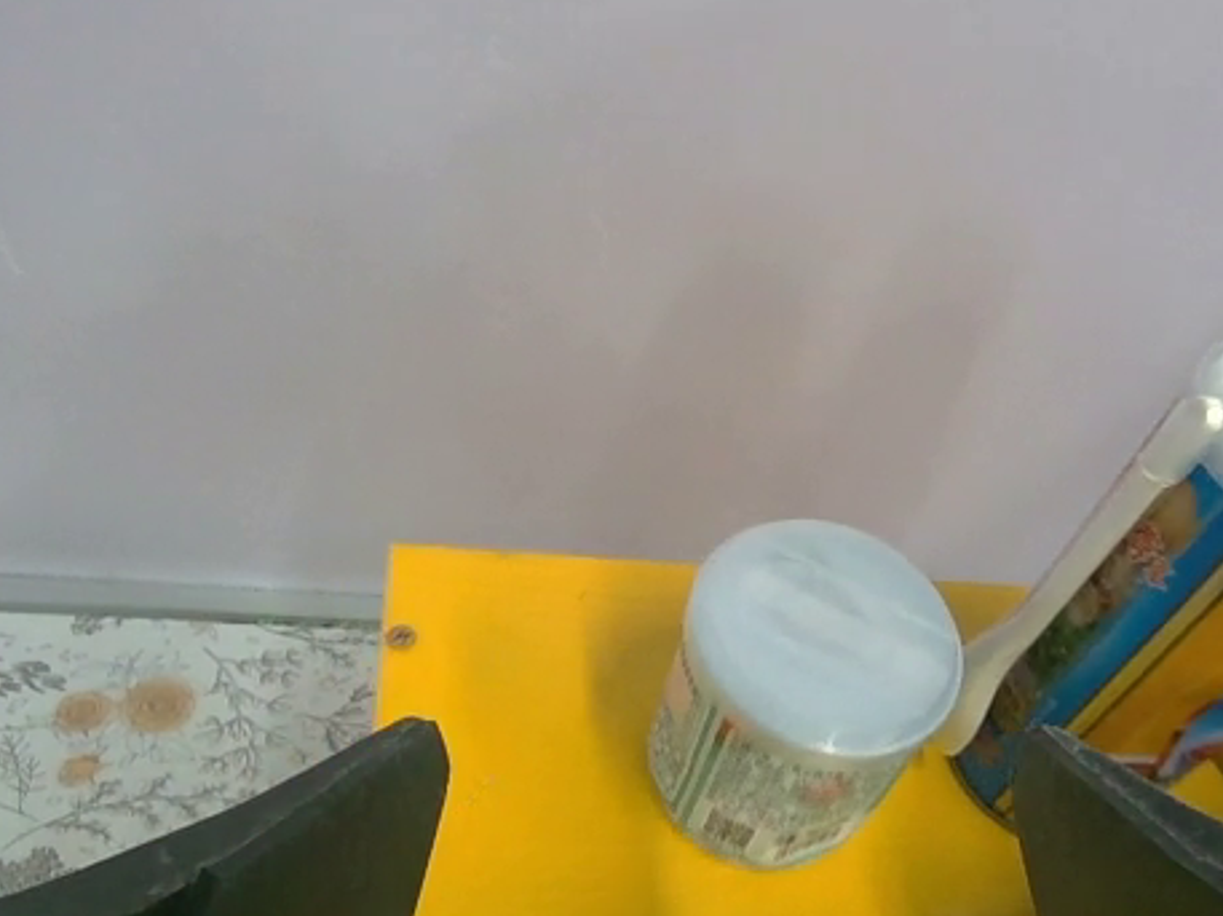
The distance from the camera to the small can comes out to 0.233 m.
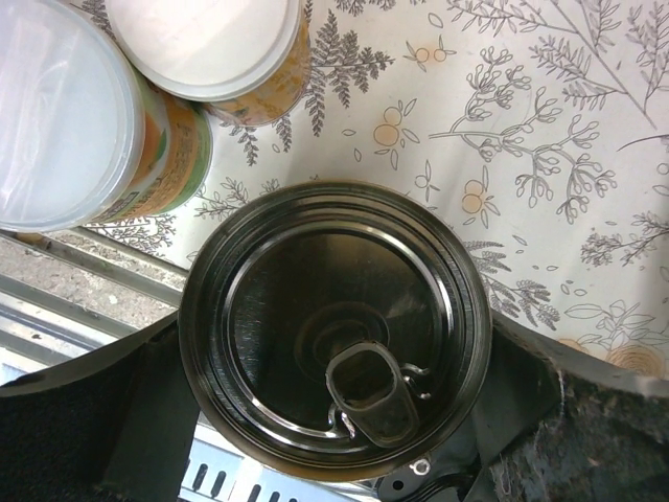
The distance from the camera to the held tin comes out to 0.110 m.
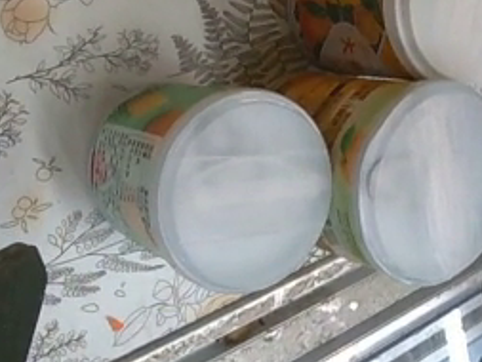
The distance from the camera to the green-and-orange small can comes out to 0.233 m.
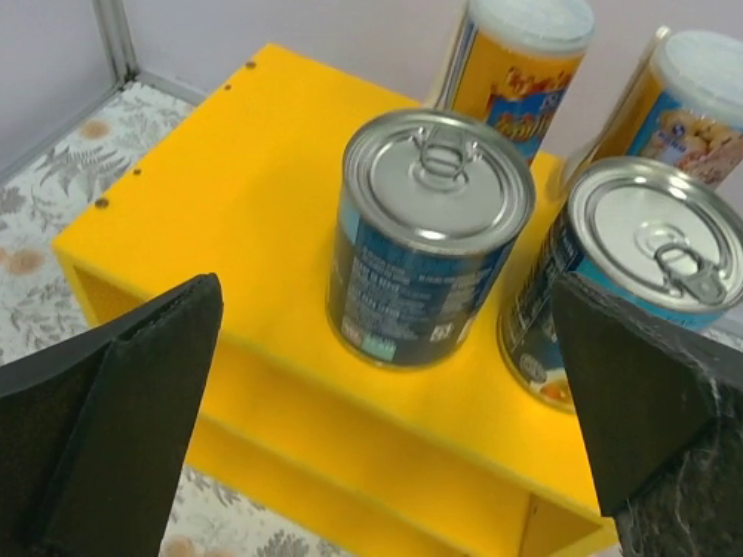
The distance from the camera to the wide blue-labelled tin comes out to 0.236 m.
